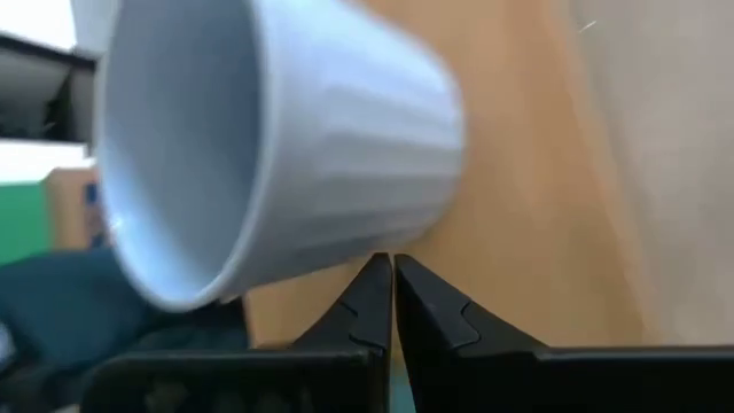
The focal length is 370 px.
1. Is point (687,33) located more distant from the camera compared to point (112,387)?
Yes
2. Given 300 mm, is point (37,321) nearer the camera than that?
No
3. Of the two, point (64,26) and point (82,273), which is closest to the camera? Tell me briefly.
Should be point (82,273).
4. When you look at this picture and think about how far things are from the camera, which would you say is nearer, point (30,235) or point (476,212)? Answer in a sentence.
It looks like point (476,212) is nearer.
